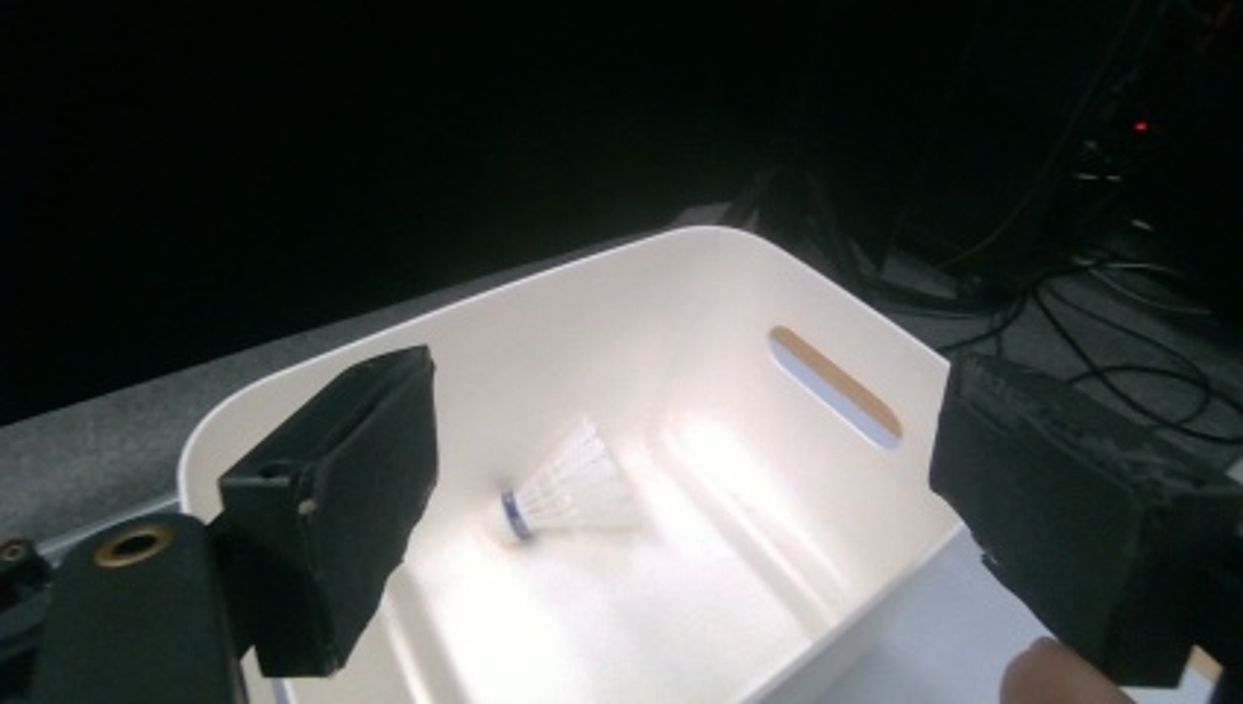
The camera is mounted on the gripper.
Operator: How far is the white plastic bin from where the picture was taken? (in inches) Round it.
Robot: 14 inches
